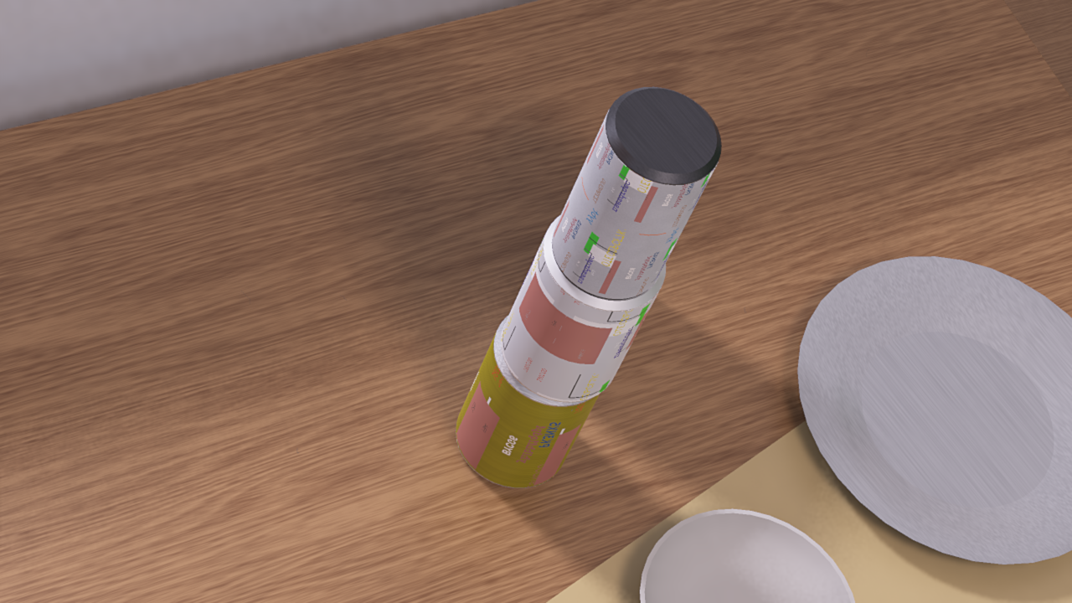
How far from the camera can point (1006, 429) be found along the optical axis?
1867 millimetres

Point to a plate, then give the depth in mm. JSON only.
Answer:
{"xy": [946, 405], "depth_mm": 1865}

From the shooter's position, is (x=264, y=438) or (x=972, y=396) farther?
(x=972, y=396)

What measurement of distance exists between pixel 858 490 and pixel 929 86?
15.15 inches

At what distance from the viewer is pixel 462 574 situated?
1702mm

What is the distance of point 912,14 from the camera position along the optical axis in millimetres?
2072

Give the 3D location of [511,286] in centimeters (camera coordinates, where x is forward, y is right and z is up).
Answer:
(183.5, -1.7, 1.0)

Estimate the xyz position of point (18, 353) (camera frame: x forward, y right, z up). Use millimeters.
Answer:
(1708, -322, -33)

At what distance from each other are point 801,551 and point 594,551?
13.3cm

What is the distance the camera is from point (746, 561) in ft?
5.738

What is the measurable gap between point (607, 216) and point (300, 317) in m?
0.334

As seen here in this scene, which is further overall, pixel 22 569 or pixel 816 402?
pixel 816 402

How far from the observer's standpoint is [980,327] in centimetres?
190.7

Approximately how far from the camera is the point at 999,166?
6.590ft

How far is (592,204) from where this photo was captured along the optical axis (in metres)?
1.515

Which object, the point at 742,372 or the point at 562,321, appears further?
the point at 742,372

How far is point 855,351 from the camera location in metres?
1.865

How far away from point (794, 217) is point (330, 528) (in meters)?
0.437
